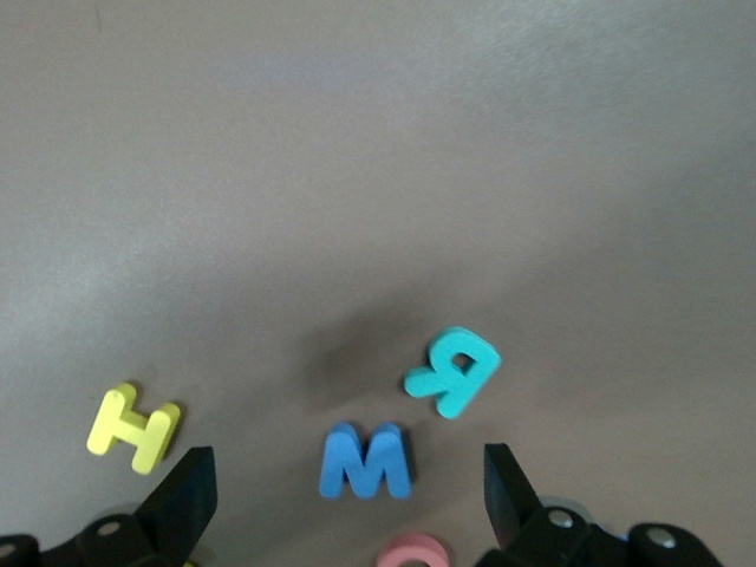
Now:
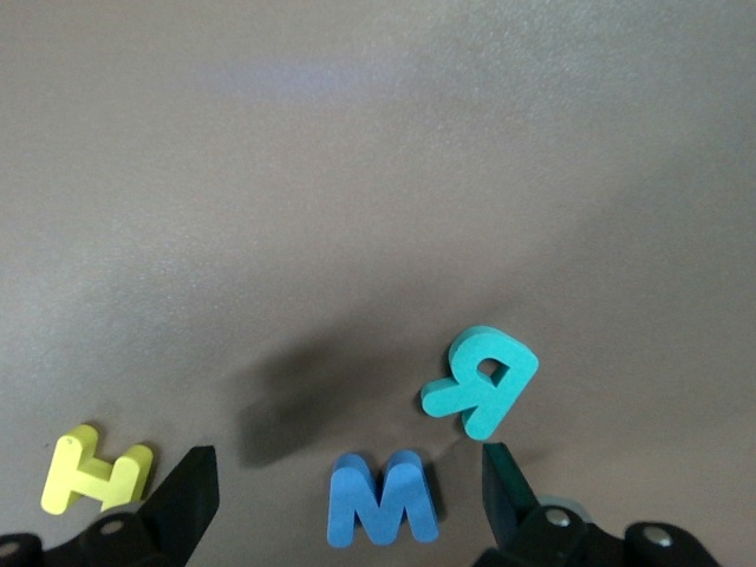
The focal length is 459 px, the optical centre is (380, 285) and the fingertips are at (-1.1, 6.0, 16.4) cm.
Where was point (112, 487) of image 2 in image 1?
[147, 435]
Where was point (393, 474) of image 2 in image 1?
[377, 441]
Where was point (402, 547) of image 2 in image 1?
[380, 501]
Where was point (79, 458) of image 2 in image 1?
[122, 410]
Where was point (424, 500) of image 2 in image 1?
[401, 464]
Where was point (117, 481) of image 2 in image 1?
[151, 431]
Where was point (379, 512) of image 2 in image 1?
[363, 471]
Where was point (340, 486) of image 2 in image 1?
[333, 448]
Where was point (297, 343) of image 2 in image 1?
[307, 329]
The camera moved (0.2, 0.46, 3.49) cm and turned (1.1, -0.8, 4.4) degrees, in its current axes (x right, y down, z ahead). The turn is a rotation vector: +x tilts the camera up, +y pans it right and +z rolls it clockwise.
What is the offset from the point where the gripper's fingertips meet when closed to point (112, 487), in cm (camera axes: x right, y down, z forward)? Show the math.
Match in image 1: (147, 435)
Lens distortion: small
Corrected for the turn = (147, 435) rotated by (-1.1, 0.8, -4.4) degrees = (166, 461)
Disparity in x = 166 - 112 = 54 px
Pixels from centre = 166 - 380 = -214 px
Depth = (focal length * move right - pixels from centre * move ahead) / disparity = (459 * 0.2 - (-214) * 3.49) / 54 = (91.8 - (-746.86)) / 54 = 838.66 / 54 = 15.5 cm
Right of the camera: about -9.2 cm
Down from the camera: about 6.9 cm
From the fingertips = (right, down, depth) - fingertips = (-9.2, 6.9, 15.5) - (-1.1, 6.0, 16.4) = (-8.1, 0.9, -0.9) cm
Would the fingertips close on that exact spot? no
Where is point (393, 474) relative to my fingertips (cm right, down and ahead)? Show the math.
Match in image 1: (377, 441)
Lens distortion: small
Corrected for the turn = (377, 441) rotated by (-1.1, 0.8, -4.4) degrees = (396, 450)
Disparity in y = 450 - 474 = -24 px
Pixels from centre = 450 - 285 = 165 px
Depth = (focal length * move down - pixels from centre * move ahead) / disparity = (459 * 0.46 - 165 * 3.49) / (-24) = (211.14 - 575.85) / (-24) = -364.71 / (-24) = 15.2 cm
Right of the camera = (x - centre x) * depth / focal length = (393 - 380) * 15.2 / 459 = 0.4 cm
Down from the camera = (y - centre y) * depth / focal length = (474 - 285) * 15.2 / 459 = 6.3 cm
From the fingertips = (right, down, depth) - fingertips = (0.4, 6.3, 15.2) - (-1.1, 6.0, 16.4) = (1.5, 0.3, -1.2) cm
Would the fingertips close on that exact spot? yes
